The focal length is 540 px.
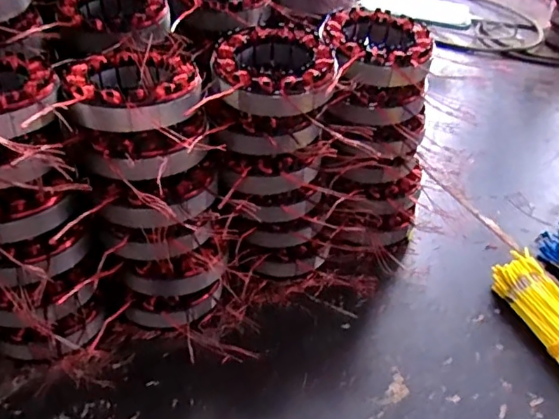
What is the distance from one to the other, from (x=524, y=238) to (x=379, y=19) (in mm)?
259

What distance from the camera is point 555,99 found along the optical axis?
2.580ft

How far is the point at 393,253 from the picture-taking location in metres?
0.501

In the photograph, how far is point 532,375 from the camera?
413mm

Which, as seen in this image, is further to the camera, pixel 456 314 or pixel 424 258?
pixel 424 258

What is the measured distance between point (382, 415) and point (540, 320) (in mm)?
156

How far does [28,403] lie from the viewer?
369mm

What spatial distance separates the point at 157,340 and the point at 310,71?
0.230m

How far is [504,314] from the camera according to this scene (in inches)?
18.06

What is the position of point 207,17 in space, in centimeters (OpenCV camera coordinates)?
(-6.2, -16.5, 46.9)

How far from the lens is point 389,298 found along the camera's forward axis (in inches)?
18.39

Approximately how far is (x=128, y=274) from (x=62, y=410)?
0.100 metres

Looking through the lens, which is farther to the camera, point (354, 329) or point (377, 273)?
point (377, 273)

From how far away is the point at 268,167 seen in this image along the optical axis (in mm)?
392

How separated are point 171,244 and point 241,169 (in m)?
0.072

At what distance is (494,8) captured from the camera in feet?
3.520

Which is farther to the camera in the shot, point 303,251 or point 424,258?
point 424,258

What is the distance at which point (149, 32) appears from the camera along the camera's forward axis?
420 millimetres

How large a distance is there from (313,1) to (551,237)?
312 mm

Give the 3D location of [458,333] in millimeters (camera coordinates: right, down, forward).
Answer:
(146, 101, 443)

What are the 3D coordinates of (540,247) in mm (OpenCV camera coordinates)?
(246, 36, 514)

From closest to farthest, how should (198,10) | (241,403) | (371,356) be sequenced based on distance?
(241,403), (371,356), (198,10)

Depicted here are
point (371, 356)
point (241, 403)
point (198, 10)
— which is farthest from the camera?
point (198, 10)
